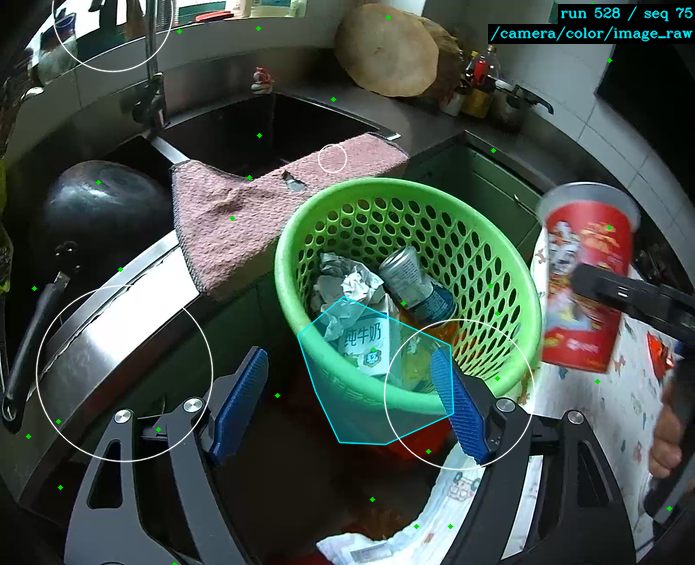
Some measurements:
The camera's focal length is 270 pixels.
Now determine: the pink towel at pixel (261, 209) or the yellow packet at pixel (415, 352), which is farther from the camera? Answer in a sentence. The yellow packet lies farther out.
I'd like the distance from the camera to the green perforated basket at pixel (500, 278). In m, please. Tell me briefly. Roughly 0.291 m.
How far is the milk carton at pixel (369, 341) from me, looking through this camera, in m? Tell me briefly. Somewhere near 0.289 m.
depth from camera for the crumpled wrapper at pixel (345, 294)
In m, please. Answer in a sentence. The depth is 0.263 m.
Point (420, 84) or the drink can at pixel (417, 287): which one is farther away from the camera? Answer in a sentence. It would be point (420, 84).
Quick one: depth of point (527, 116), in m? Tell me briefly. About 0.727 m.
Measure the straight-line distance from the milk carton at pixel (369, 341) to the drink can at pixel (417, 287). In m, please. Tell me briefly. ~0.093 m
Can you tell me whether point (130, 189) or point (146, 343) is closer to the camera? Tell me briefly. Point (146, 343), I think.
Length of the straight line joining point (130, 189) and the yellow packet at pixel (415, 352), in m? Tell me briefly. ~0.481 m
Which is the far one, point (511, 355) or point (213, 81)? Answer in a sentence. The farther one is point (213, 81).
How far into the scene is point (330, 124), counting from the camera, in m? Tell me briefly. Somewhere near 0.519 m.
